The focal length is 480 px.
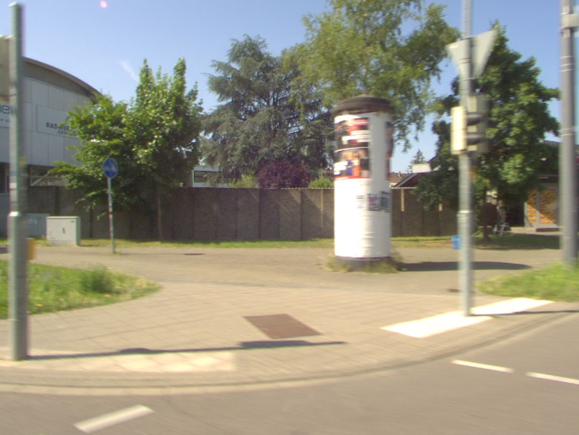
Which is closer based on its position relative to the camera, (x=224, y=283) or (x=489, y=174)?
(x=224, y=283)

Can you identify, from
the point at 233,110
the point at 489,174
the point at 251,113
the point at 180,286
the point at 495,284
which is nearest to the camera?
the point at 180,286

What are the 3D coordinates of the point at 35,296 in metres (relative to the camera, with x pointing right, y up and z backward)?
(-3.74, -1.12, -7.19)

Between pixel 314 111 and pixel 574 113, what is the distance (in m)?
41.6

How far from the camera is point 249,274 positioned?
451 inches

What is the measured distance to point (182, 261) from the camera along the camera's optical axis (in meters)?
13.6

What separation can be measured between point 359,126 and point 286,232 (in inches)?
452

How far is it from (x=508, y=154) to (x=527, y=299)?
13752 millimetres

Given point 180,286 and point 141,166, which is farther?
point 141,166

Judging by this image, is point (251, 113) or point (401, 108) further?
point (251, 113)

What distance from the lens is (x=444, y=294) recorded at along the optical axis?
908 cm

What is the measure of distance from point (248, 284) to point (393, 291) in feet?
9.43

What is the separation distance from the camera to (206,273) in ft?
37.7

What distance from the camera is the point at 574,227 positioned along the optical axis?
404 inches

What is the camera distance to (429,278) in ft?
37.2

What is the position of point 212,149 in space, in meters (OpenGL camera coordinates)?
(-7.97, 6.74, -49.98)

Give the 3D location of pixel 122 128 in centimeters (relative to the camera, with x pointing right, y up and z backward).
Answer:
(-698, 356, -2009)

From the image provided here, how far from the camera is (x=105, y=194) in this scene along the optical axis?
20.4m

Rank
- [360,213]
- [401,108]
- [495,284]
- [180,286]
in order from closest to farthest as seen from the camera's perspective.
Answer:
[180,286] < [495,284] < [360,213] < [401,108]

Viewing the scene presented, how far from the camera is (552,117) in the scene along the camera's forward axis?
1906cm

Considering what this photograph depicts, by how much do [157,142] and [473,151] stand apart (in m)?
15.2

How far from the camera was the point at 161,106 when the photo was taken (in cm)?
1980

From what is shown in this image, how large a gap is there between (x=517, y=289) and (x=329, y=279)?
3772 mm
